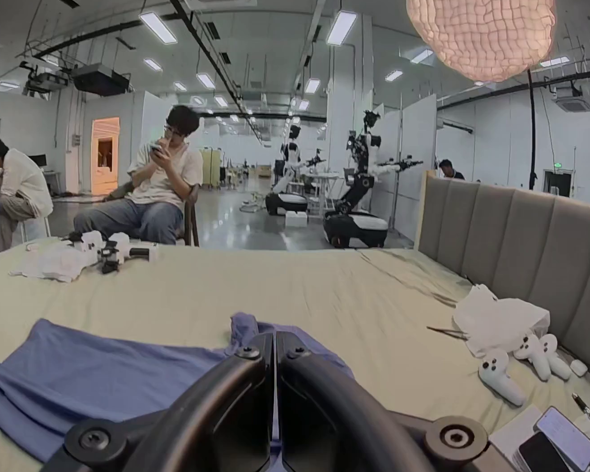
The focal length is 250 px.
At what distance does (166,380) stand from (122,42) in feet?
26.64

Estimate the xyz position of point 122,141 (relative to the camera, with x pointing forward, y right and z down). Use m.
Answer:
(5.806, -4.899, -2.657)

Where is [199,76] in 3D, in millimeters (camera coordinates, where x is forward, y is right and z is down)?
(6115, -2749, -4640)

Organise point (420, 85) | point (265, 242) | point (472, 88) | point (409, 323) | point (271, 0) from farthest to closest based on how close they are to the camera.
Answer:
point (420, 85)
point (472, 88)
point (271, 0)
point (265, 242)
point (409, 323)

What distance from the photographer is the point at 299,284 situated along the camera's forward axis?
0.76 m

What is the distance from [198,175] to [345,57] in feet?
19.05

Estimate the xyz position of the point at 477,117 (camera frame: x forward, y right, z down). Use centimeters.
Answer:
(627.9, 598.6, -371.4)

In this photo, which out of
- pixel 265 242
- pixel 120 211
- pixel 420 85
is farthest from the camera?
pixel 420 85

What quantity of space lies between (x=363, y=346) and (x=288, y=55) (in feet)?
26.36

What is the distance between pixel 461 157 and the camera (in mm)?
7136

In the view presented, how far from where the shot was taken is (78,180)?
18.272 ft

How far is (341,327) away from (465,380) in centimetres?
29.8

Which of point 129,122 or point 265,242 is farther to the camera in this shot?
point 129,122

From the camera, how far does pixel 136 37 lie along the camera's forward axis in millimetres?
4516

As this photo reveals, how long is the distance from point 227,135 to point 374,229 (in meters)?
6.35

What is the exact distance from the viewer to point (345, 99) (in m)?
5.58

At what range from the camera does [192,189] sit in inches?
61.49

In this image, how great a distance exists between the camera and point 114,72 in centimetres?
472.9

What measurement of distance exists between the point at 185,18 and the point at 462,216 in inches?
203.14

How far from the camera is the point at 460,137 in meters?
6.95

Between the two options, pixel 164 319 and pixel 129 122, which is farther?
pixel 129 122

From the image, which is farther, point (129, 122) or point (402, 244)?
point (129, 122)

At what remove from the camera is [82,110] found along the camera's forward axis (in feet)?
16.94
